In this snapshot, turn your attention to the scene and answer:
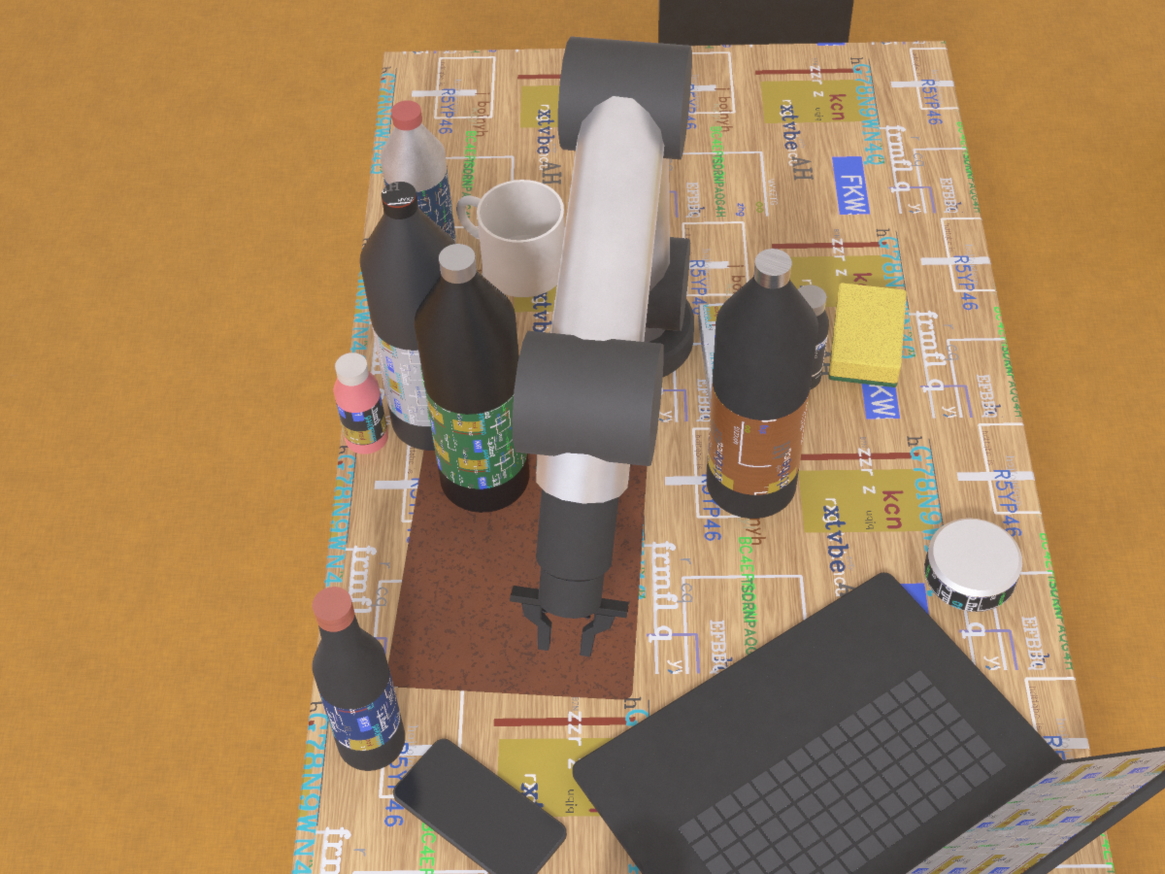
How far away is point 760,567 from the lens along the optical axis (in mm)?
1516

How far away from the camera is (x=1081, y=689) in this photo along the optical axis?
2173mm

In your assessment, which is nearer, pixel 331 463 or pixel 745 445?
pixel 745 445

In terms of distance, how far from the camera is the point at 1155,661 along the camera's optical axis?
219.5 cm

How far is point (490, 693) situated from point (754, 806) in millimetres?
255

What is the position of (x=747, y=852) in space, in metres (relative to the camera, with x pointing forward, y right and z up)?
(1.337, 0.136, -0.343)

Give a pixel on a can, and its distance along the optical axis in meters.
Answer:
[973, 564], 1.471 meters

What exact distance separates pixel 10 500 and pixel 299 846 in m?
1.233

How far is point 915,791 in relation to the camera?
1364mm

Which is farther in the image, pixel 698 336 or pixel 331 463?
pixel 331 463

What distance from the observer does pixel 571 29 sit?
301.5 centimetres

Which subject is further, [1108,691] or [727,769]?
[1108,691]

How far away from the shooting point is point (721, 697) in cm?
142.3

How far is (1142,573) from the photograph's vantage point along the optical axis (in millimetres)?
2279

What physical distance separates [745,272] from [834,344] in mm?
156

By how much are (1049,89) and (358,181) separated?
1.234m

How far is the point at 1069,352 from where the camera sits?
2.521 m

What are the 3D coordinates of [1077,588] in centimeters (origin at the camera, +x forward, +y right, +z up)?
(226.7, 69.2, -21.3)

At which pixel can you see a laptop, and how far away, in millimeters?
(855, 761), 1383 millimeters
